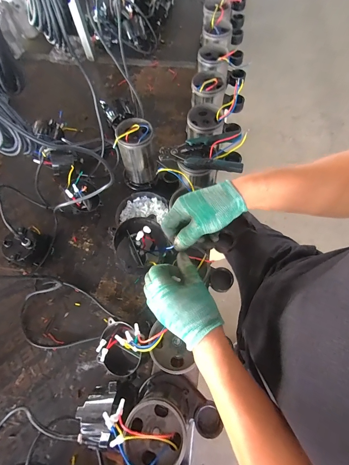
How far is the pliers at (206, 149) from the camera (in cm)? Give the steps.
Edge pixels: (159, 157), (241, 157)
True size across the view ≈ 18.1 cm
Size in the image = 241 − 159 = 82 px
Focal length ≈ 240 px
Depth = focal length × true size / size in the image = 240 × 18.1 / 82 = 53.0 cm
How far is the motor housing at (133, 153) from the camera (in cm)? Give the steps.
Edge pixels: (132, 117), (140, 187)
True size across the view ≈ 19.3 cm
Size in the image = √((140 − 132)² + (187 − 117)²) = 70 px
Depth = focal length × true size / size in the image = 240 × 19.3 / 70 = 66.2 cm
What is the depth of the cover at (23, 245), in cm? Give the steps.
Edge pixels: (1, 247), (49, 247)
True size across the view ≈ 12.5 cm
Size in the image = 49 − 1 = 48 px
Depth = focal length × true size / size in the image = 240 × 12.5 / 48 = 62.5 cm
